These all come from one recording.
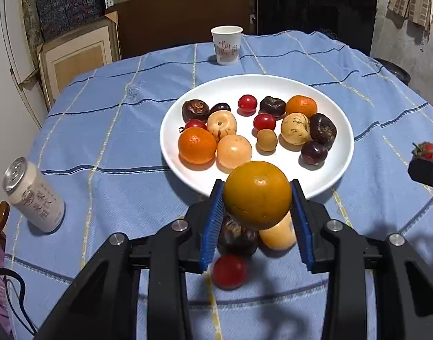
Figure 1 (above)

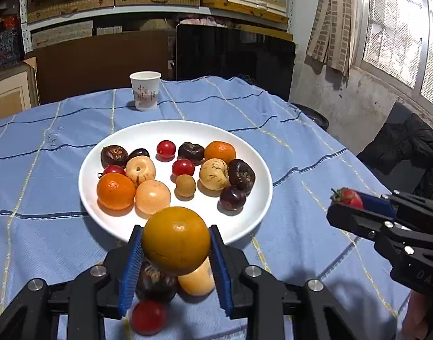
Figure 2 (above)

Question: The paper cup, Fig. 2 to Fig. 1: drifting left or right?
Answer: Right

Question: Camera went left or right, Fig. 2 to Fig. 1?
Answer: Left

